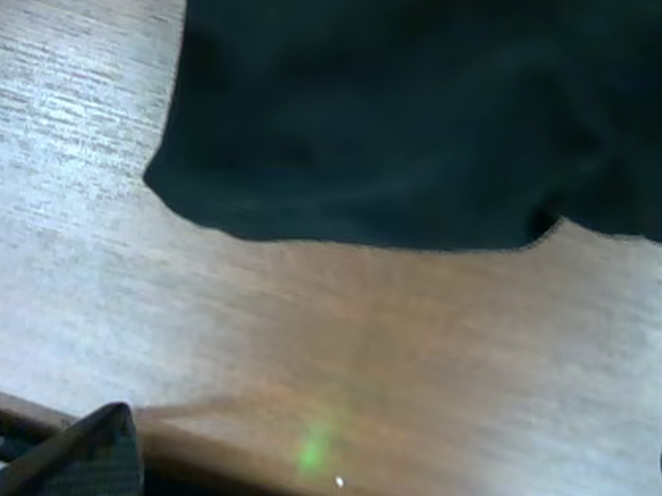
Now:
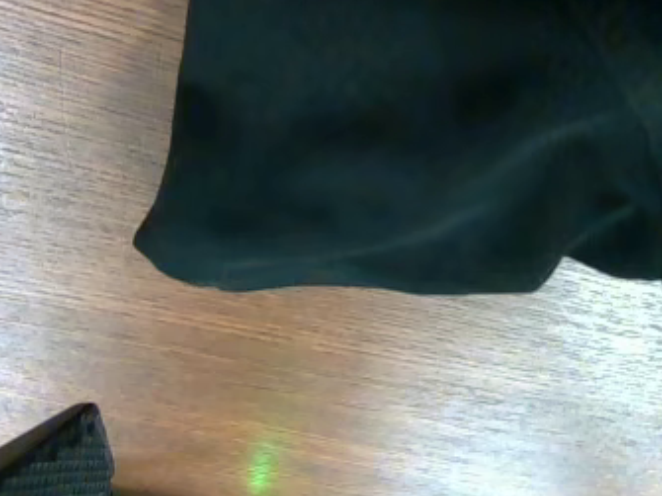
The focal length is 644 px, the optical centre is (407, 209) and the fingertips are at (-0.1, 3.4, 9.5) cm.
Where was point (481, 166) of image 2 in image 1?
[438, 98]
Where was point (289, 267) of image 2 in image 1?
[281, 212]
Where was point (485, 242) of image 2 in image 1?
[462, 189]
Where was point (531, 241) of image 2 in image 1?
[505, 188]
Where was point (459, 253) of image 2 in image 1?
[440, 202]
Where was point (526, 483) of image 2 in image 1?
[565, 491]
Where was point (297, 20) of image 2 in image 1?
out of view
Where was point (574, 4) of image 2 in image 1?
out of view
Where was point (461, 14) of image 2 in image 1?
out of view
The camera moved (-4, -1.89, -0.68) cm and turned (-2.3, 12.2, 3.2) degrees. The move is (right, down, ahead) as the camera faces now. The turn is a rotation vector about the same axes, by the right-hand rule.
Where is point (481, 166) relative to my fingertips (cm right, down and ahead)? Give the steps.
Match in image 1: (438, 98)
Lens distortion: small
With the camera's turn undone = (438, 98) rotated by (2.3, -12.2, -3.2) degrees = (292, 72)
Disparity in x = 292 - 481 = -189 px
Pixels from centre = 292 - 407 = -115 px
Depth = (focal length · move right - pixels from centre · move ahead) / disparity = (644 · (-4) - (-115) · (-0.68)) / (-189) = (-2576 - 78.2) / (-189) = -2654.2 / (-189) = 14.0 cm
Right of the camera = (x - centre x) · depth / focal length = (481 - 407) · 14.0 / 644 = 1.6 cm
Down from the camera = (y - centre y) · depth / focal length = (166 - 209) · 14.0 / 644 = -0.9 cm
From the fingertips = (right, down, depth) - fingertips = (1.6, -0.9, 14.0) - (-0.1, 3.4, 9.5) = (1.7, -4.3, 4.5) cm
Would the fingertips close on that exact spot? no
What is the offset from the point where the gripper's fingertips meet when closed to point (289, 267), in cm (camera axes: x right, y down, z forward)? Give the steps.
Match in image 1: (281, 212)
Lens distortion: small
With the camera's turn undone = (281, 212) rotated by (2.3, -12.2, -3.2) degrees = (130, 197)
Disparity in x = 130 - 289 = -159 px
Pixels from centre = 130 - 407 = -277 px
Depth = (focal length · move right - pixels from centre · move ahead) / disparity = (644 · (-4) - (-277) · (-0.68)) / (-159) = (-2576 - 188.36) / (-159) = -2764.36 / (-159) = 17.4 cm
Right of the camera = (x - centre x) · depth / focal length = (289 - 407) · 17.4 / 644 = -3.2 cm
Down from the camera = (y - centre y) · depth / focal length = (267 - 209) · 17.4 / 644 = 1.6 cm
From the fingertips = (right, down, depth) - fingertips = (-3.2, 1.6, 17.4) - (-0.1, 3.4, 9.5) = (-3.1, -1.8, 7.9) cm
Would the fingertips close on that exact spot? no
